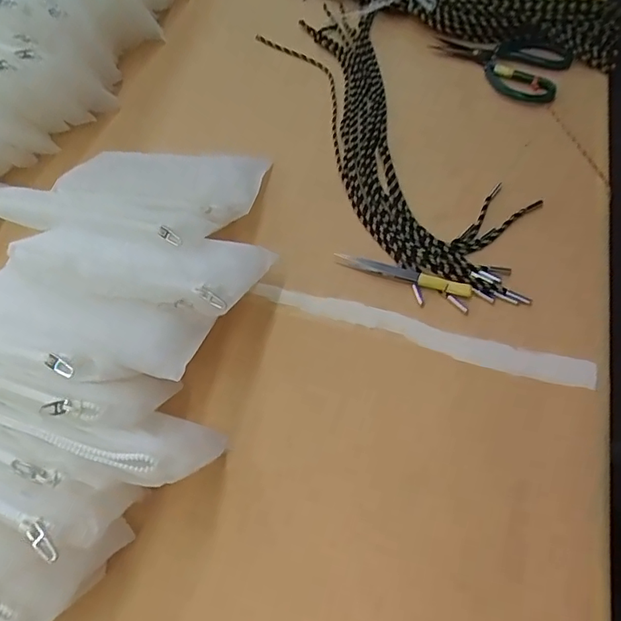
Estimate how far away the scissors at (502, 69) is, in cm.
65.9
